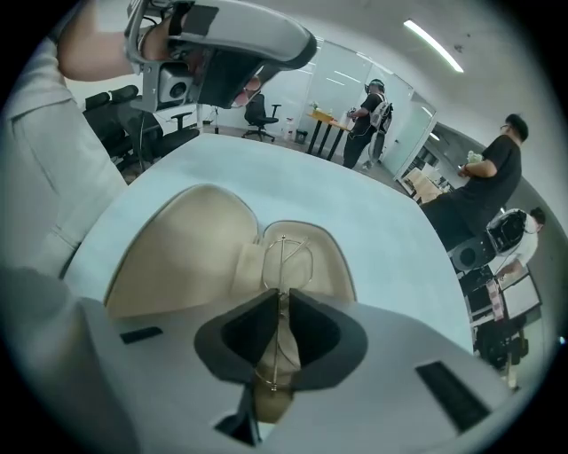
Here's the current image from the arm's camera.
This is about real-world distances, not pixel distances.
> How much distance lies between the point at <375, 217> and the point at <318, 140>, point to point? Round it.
315 centimeters
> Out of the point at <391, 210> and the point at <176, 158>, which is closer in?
the point at <176, 158>
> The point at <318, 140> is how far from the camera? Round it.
270 centimeters
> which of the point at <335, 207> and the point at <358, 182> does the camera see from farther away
the point at <358, 182>
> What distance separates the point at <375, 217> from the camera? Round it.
26 centimeters
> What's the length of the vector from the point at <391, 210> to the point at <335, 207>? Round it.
20 centimeters
